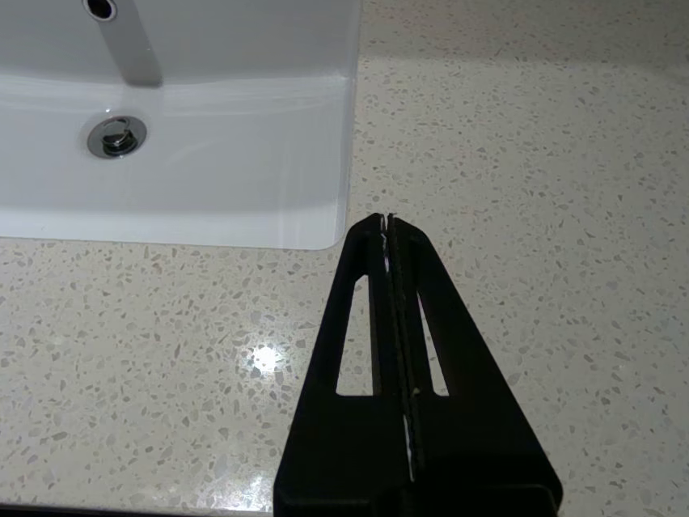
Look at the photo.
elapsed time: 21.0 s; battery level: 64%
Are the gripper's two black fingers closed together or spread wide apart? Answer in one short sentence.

The gripper's fingers are closed together.

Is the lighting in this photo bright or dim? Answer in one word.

Dim

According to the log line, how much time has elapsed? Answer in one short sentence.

The elapsed time is 21.0 seconds.

Which is closer to the camera if you compare the surface at (184, 67) and the surface at (587, 259)?

the surface at (587, 259)

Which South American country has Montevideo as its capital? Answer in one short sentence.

Montevideo is the capital of Uruguay.

whats closer to the camera the surface at (684, 96) or the surface at (618, 394)

The surface at (618, 394) sits closer.

How far away from the viewer does the counter at (595, 201) sit, in m?

0.361 m or so.

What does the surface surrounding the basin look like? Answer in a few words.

Pale, speckled stone-like countertop

